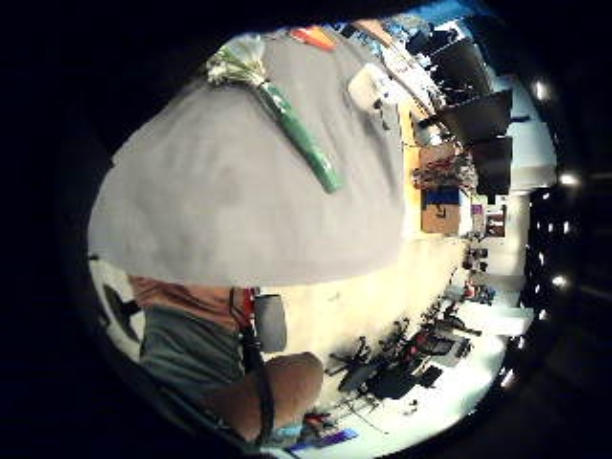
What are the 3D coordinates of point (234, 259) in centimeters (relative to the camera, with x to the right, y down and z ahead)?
(-11.1, 7.5, 19.9)

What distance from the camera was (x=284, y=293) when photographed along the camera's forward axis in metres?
0.845

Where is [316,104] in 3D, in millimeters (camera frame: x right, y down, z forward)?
(16, -218, 265)

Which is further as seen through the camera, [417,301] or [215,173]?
[417,301]

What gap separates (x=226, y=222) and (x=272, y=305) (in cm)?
31.4

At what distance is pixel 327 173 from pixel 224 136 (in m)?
0.183

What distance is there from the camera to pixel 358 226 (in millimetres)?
308

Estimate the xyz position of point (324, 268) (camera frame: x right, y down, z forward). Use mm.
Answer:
(29, 114, 269)

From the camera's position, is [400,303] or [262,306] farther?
[400,303]

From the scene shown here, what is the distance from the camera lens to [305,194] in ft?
0.835

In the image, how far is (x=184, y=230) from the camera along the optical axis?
0.167 meters

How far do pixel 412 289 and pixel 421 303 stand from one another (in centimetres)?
55.7

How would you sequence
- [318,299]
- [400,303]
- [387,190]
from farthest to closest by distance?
[400,303] > [318,299] > [387,190]

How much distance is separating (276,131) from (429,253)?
2307mm

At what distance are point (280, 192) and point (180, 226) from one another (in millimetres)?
159

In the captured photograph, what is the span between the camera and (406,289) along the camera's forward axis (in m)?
1.440

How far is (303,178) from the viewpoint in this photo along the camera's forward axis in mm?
254

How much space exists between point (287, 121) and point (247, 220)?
18.1 cm

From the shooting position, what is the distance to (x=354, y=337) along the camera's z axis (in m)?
1.119

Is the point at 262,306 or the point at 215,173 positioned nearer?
the point at 215,173

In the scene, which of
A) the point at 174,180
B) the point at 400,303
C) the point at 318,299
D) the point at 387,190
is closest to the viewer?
the point at 174,180

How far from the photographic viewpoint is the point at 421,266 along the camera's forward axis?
5.027ft

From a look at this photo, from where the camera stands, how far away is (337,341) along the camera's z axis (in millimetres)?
1038
